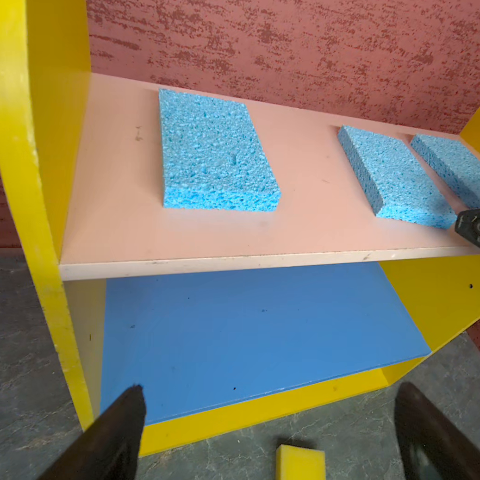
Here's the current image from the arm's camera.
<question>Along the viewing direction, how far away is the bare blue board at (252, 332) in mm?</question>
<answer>450</answer>
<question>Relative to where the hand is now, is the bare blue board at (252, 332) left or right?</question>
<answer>left</answer>
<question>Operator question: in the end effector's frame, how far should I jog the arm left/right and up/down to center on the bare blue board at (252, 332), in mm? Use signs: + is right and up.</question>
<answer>[-24, -246]</answer>
